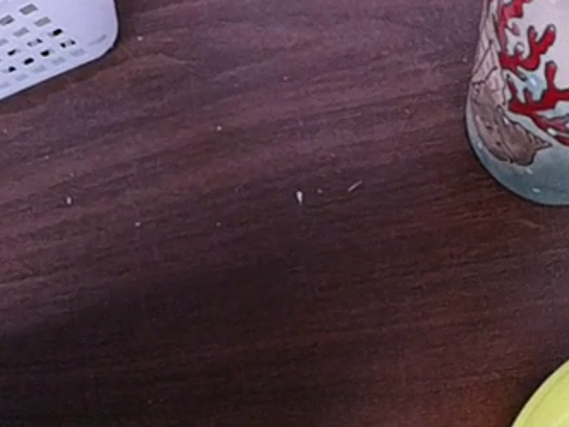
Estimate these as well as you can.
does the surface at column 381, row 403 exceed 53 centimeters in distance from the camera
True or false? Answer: false
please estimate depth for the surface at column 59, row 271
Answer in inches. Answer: 9.7 inches
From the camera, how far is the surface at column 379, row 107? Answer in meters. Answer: 0.255 meters
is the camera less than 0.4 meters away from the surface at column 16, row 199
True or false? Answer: true
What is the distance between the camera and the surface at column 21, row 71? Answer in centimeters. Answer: 25.0 centimeters
